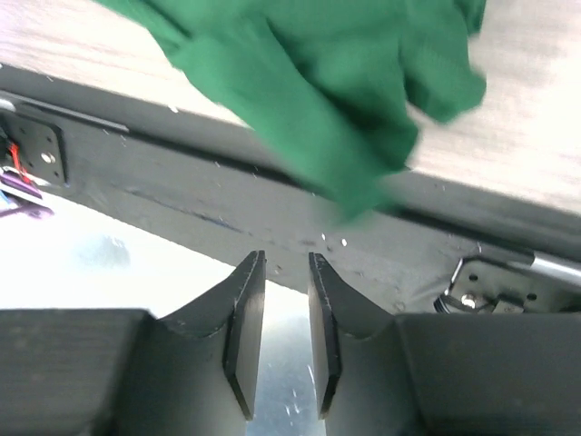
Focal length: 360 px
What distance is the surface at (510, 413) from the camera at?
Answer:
It's roughly 1.2 in from the lens.
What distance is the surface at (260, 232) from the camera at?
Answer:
It's roughly 12.9 in from the lens.
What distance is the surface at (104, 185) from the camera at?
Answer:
It's roughly 15.0 in from the lens.
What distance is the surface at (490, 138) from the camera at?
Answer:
It's roughly 8.9 in from the lens.
